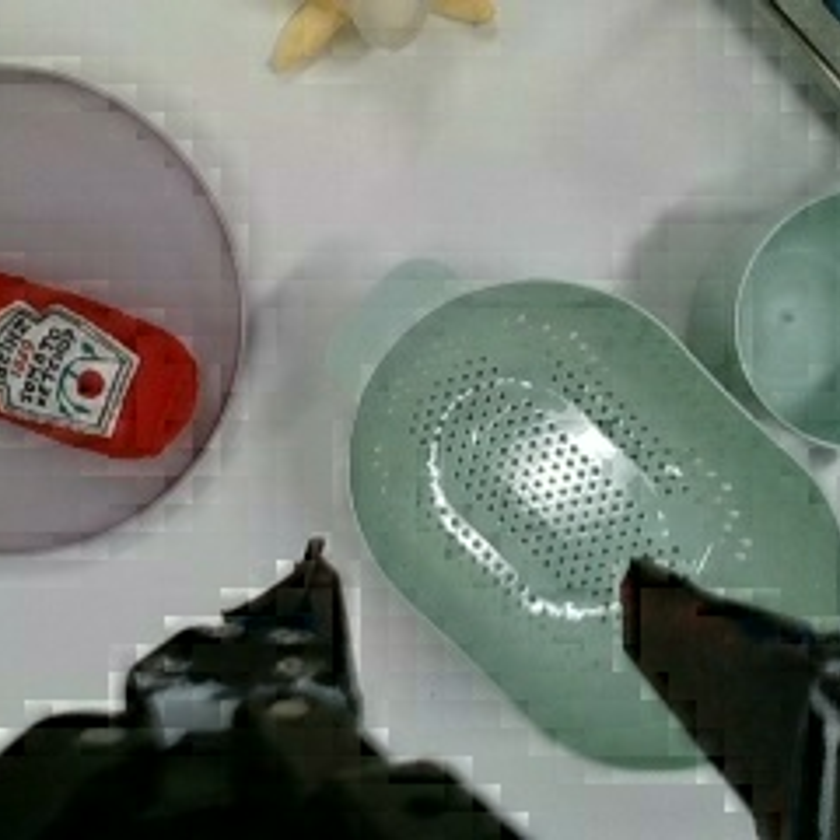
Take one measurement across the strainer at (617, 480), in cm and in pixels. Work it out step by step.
True size ~ 18.1 cm
Opposite edges: (455, 643), (717, 381)
Size in the image = sqrt((717 - 455)**2 + (643 - 381)**2) = 371 px
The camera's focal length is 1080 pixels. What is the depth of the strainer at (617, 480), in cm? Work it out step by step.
Depth = focal length * true size / size in the image = 1080 * 18.1 / 371 = 52.7 cm
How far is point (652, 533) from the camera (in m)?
0.560
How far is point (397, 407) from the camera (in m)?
0.549
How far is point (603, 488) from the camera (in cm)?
56.1
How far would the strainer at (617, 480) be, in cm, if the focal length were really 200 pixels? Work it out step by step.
Depth = focal length * true size / size in the image = 200 * 18.1 / 371 = 9.8 cm
